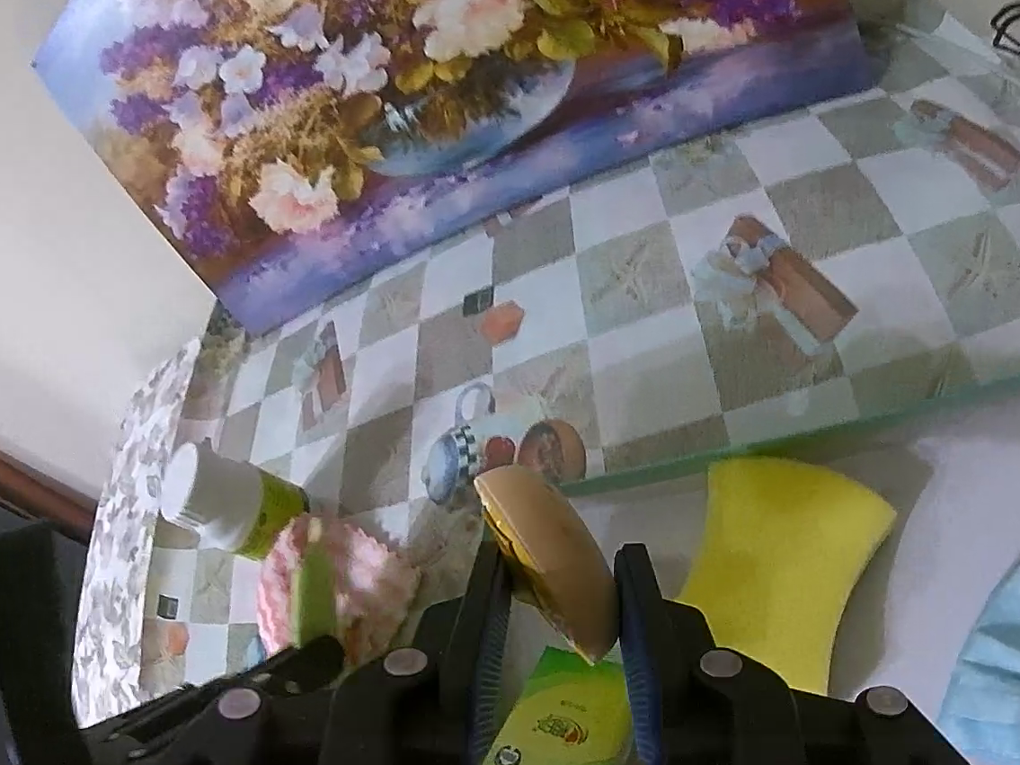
(1) Suppose someone stood far beyond both objects, looking straight back toward the camera. Which would be nearer to them, the round golden disc or the flower painting?
Solution: the flower painting
(2) Assuming they are the same real size, which would fill less of this camera's frame, the round golden disc or the flower painting?
Solution: the flower painting
(3) If this photo were placed immediately to the left of another photo, would the yellow sponge be closer to the join than to this photo's outer edge?
Solution: yes
(4) For someone opposite the camera, to bring the yellow sponge closer to the round golden disc, should I say move it to your left or right?
Solution: right
(5) For a loop over y counting up from 0 in top-left-origin pixel coordinates, which is reached first, the flower painting or the yellow sponge?
Solution: the flower painting
(6) If air were blown at the green-rimmed tray @ <845, 435> from the photo's middle outward, which way would the green-rimmed tray @ <845, 435> be pushed, left or right?
Solution: right
